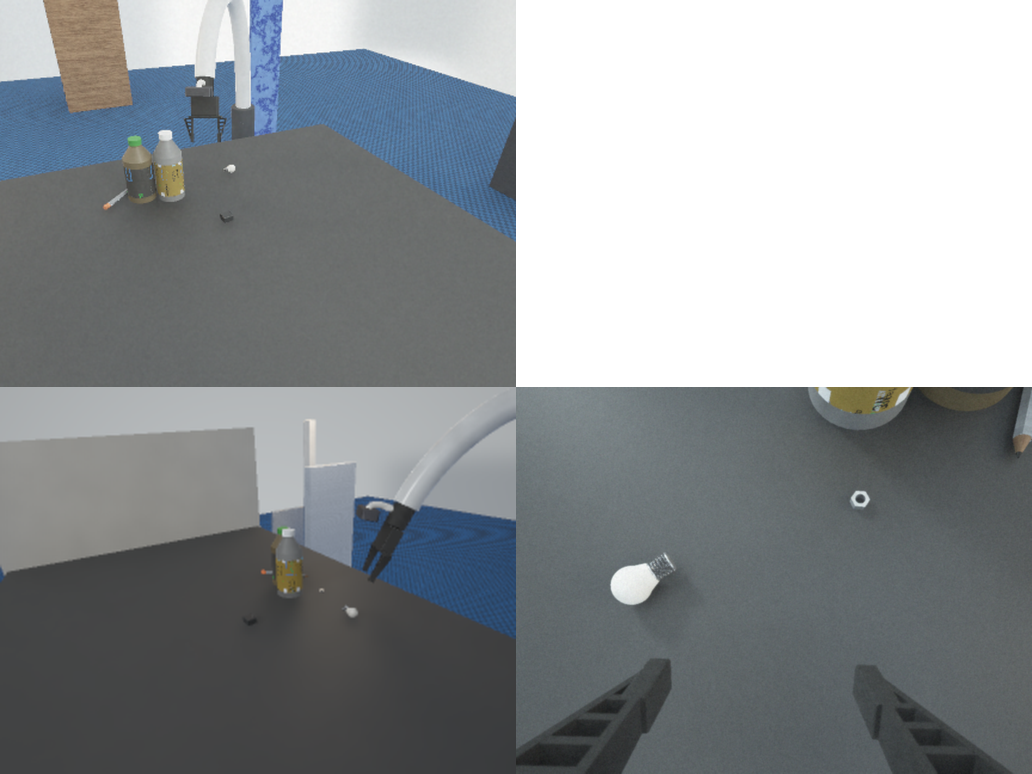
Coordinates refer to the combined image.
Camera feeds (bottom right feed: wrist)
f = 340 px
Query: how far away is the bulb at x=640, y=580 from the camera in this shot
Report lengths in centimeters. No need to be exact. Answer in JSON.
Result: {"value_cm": 18}
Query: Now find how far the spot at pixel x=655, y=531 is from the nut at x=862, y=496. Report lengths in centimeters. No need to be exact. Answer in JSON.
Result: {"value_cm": 13}
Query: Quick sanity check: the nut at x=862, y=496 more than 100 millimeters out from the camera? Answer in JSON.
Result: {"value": true}
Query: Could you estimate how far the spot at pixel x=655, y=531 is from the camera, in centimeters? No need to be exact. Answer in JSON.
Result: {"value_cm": 21}
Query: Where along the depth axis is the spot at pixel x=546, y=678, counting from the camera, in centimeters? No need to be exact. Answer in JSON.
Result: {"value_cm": 19}
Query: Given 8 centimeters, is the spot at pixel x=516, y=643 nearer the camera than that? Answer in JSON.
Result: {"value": false}
